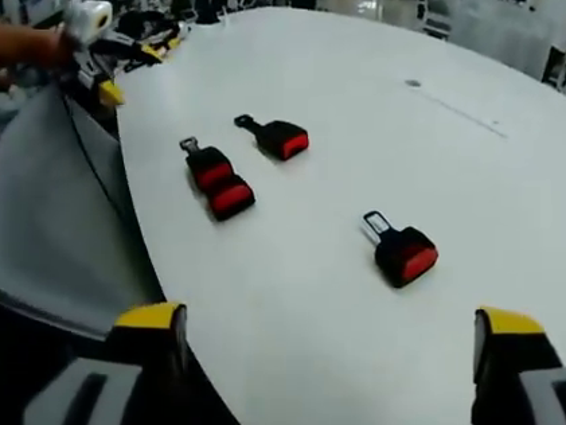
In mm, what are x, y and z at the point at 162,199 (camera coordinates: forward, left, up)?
(351, 160, 14)

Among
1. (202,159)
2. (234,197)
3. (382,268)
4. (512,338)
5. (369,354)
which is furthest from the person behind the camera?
(202,159)

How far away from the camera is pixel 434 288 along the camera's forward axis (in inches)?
9.26

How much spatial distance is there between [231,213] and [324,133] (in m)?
0.198

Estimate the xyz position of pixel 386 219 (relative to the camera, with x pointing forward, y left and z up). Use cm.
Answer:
(29.8, -11.3, -0.9)

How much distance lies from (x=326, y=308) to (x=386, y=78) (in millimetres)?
549

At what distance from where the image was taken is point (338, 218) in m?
0.307

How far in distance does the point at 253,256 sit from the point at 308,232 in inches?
2.47

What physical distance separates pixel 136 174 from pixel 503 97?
805 mm

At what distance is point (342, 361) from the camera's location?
0.205m

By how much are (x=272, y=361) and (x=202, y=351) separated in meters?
0.061

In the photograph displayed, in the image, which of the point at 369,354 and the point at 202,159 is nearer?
the point at 369,354

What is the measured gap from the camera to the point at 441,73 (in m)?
0.600

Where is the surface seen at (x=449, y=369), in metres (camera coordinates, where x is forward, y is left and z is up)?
(0.182, -0.133, -0.136)

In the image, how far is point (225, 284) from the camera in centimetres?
26.4

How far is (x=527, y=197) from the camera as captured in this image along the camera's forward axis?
290 millimetres

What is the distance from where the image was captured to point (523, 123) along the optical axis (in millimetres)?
423

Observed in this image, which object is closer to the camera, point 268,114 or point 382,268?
point 382,268

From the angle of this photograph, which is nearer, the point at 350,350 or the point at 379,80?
the point at 350,350

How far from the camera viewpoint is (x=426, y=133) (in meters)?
0.405

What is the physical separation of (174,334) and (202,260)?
0.196 m

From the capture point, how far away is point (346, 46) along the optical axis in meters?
0.770

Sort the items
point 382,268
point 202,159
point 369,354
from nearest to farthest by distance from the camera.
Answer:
1. point 369,354
2. point 382,268
3. point 202,159
